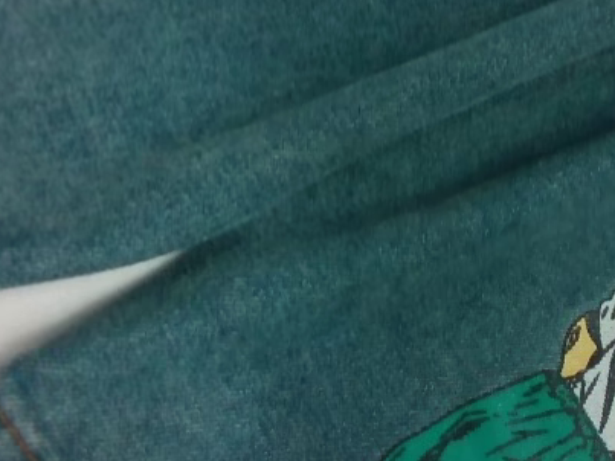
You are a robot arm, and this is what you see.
Depth to point (x=157, y=112), please. Give it in centimeters. Just the number. -> 20.3
how far away is point (x=379, y=280) from the camera in this shot
Give it in centimeters. Just the number. -> 20.8
Distance, point (x=466, y=426) to point (x=35, y=95)? Give it in centimeters. Just the number. -> 11.7
Please give distance of point (x=379, y=280) from point (x=260, y=193). Give it in centimeters. Just the number. -> 3.3
How far from the camera would you say point (x=260, y=193) is? Give it in centimeters. Just the number. -> 20.4
